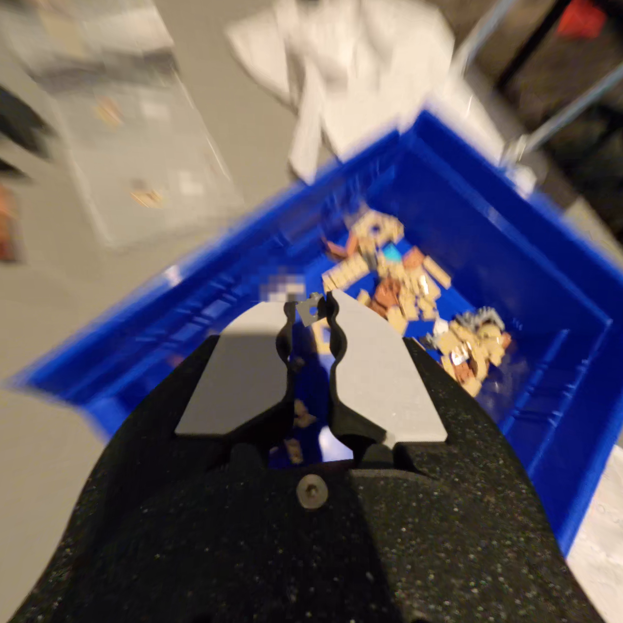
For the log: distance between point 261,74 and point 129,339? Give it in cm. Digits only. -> 32.6
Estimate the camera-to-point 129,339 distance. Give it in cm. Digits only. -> 12.9
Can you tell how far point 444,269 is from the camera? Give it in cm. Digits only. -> 25.6
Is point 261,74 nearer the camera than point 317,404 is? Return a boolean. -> False
